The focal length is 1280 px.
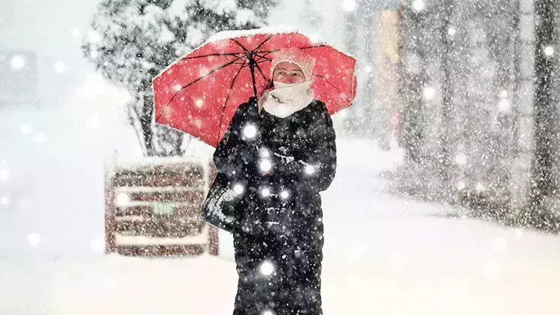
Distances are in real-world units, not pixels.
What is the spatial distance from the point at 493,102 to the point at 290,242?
1333 cm

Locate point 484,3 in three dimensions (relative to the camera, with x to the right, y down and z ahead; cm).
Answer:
(320, -242, 2005)

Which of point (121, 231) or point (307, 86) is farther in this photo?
point (121, 231)

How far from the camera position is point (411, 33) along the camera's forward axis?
952 inches

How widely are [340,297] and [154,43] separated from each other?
796cm

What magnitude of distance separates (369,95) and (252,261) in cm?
3829

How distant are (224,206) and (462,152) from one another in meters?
14.7

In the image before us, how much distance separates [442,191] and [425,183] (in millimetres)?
1189

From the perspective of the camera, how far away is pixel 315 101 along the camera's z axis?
6574 millimetres

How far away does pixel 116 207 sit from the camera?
1433cm

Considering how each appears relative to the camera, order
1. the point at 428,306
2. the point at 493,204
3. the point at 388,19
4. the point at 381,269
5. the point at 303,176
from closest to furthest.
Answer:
the point at 303,176
the point at 428,306
the point at 381,269
the point at 493,204
the point at 388,19

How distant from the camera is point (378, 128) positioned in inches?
1617

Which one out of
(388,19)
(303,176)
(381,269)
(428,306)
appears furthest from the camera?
(388,19)

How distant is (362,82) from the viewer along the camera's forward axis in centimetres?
4750

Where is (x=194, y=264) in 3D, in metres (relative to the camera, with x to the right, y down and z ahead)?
(-0.89, 1.11, 13.29)

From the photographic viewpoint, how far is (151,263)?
13469 millimetres

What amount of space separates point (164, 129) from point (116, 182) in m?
4.83

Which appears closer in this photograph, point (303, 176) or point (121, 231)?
point (303, 176)

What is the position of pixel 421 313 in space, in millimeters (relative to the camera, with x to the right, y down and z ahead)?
(1082, 1197, 9773)

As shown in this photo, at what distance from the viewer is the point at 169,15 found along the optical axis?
58.5ft

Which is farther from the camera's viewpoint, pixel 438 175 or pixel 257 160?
pixel 438 175

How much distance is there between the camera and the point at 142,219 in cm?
1436

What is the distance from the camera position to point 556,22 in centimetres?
1714
